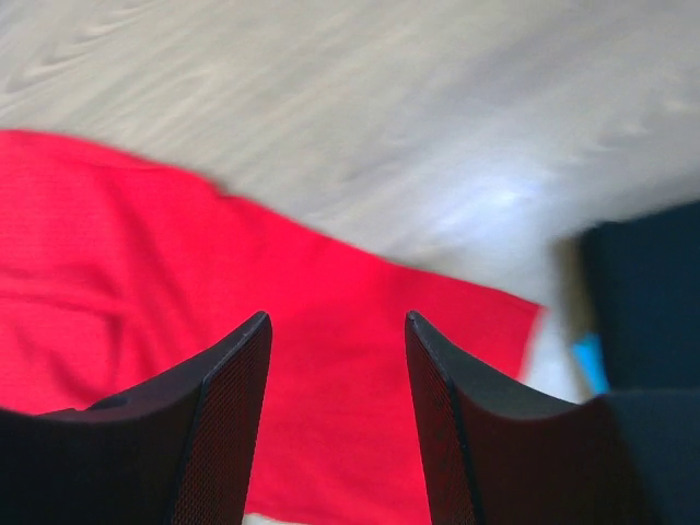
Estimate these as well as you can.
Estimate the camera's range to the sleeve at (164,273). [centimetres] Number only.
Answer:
28.2
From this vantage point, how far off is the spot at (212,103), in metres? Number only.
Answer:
0.276
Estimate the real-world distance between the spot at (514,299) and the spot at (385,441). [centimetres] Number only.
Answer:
11.3
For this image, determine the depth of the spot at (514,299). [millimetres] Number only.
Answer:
243
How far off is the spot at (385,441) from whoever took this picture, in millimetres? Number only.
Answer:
257
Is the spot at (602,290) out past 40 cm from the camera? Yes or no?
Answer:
no
